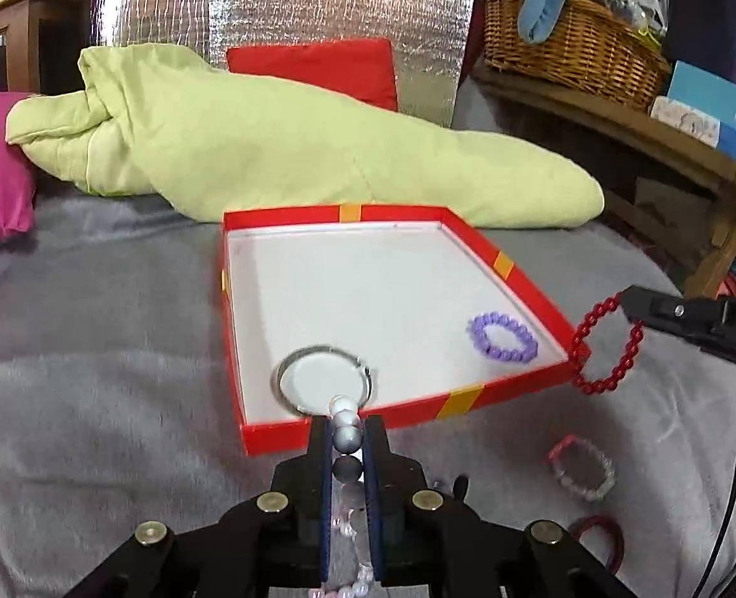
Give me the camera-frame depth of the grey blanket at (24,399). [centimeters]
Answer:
That's 18.9 cm.
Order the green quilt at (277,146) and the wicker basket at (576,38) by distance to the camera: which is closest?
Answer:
The green quilt is closer to the camera.
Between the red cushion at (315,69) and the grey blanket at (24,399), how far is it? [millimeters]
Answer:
Roughly 891 mm in a straight line.
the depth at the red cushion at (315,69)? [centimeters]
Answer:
81.5 cm, roughly.
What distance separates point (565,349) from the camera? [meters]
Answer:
That's 0.299 m.
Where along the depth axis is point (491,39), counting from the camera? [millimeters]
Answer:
Estimated at 759 mm.
